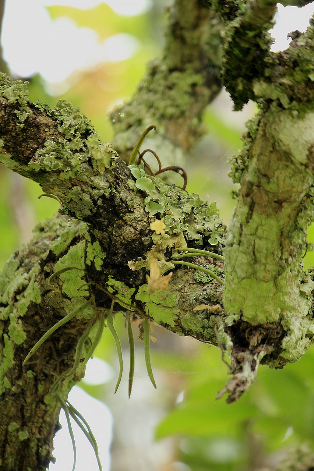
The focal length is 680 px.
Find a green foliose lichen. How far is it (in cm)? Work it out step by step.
Location: (180, 210)
Edges: (129, 167), (222, 240)
Size in the image = √((222 - 129)² + (240 - 167)²) = 118 px
Real size ≈ 7.4 cm
Depth = focal length × real size / size in the image = 680 × 7.4 / 118 = 42.6 cm
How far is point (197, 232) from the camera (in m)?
0.424
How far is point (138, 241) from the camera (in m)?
0.397
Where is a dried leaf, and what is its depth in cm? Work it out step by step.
Location: (156, 278)
Edges: (154, 257), (158, 289)
Size in the image = √((158 - 154)² + (289 - 257)²) = 32 px
Real size ≈ 1.8 cm
Depth = focal length × real size / size in the image = 680 × 1.8 / 32 = 38.2 cm
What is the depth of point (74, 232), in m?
0.430
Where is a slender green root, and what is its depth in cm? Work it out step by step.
Location: (117, 344)
Edges: (112, 300), (115, 392)
Size in the image = √((115 - 112)² + (392 - 300)²) = 92 px
Real size ≈ 5.6 cm
Depth = focal length × real size / size in the image = 680 × 5.6 / 92 = 41.4 cm
